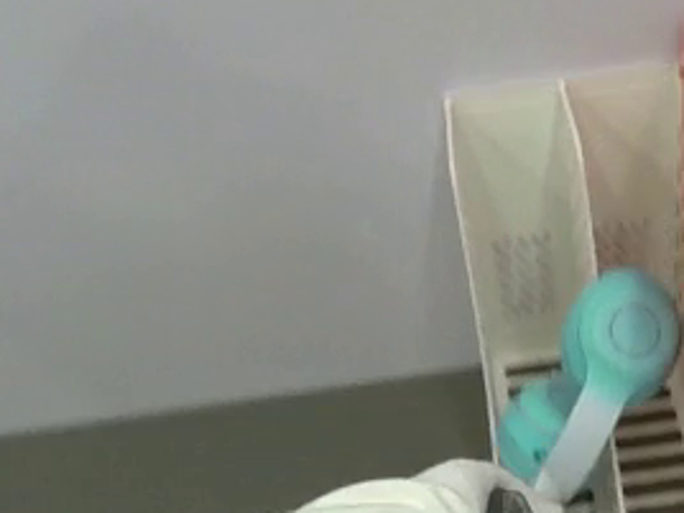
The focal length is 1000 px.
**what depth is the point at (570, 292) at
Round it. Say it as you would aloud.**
Thirty-three inches

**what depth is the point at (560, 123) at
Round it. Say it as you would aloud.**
Twenty-eight inches

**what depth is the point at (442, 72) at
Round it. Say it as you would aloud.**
Twenty-eight inches

